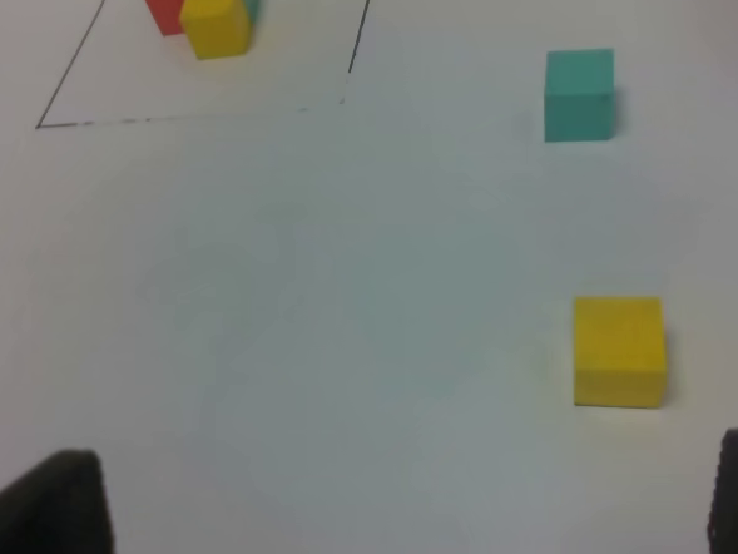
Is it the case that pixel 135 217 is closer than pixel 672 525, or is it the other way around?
pixel 672 525

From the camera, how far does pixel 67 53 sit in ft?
1.977

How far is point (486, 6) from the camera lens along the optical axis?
56.0 centimetres

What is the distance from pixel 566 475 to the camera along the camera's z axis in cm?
34.0

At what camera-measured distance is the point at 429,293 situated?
41.2 cm

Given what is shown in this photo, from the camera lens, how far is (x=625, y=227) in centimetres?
41.9

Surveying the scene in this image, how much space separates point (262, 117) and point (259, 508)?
27.6 centimetres

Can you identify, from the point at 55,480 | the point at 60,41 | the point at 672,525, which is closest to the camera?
the point at 55,480

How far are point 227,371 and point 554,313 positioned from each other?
172 mm

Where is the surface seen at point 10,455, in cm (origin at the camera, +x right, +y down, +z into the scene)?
(-17.9, 8.9, 38.7)

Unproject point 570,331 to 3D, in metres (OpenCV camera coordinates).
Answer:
(0.102, 0.028, 0.384)

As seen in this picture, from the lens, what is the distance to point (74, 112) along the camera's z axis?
555mm

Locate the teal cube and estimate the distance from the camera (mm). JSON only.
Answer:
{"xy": [579, 94], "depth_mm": 435}

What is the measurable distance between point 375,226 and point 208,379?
0.130m

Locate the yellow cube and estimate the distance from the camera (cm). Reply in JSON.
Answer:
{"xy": [619, 350], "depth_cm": 33.7}

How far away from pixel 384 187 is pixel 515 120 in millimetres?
96

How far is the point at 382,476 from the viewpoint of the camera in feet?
1.154

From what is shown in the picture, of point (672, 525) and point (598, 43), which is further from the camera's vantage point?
point (598, 43)

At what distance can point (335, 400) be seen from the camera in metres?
0.380
